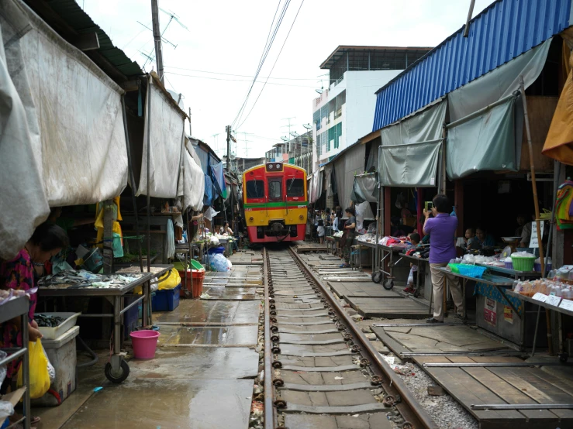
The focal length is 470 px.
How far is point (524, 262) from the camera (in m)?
5.684
